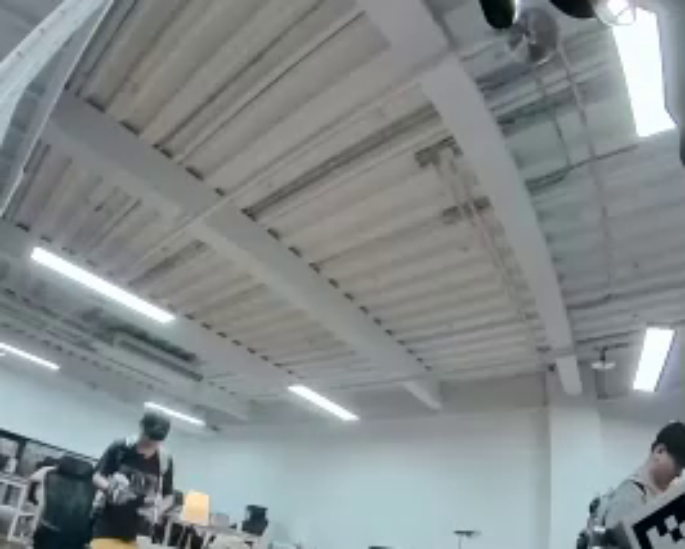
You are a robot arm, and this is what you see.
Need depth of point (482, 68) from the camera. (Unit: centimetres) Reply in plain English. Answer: Measured from the camera, point (482, 68) is 191.5 cm away.
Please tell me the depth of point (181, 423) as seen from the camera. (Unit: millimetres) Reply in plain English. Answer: Measured from the camera, point (181, 423) is 4931 mm away.
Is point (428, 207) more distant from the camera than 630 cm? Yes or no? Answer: no
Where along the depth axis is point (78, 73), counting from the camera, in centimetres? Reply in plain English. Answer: Relative to the camera, point (78, 73) sits at a depth of 175.3 cm.
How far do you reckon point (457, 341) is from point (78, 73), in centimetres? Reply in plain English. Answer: The actual distance between point (457, 341) and point (78, 73) is close to 396.5 cm.
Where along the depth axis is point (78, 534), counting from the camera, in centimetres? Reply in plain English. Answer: The estimated depth of point (78, 534) from the camera is 188.9 cm.
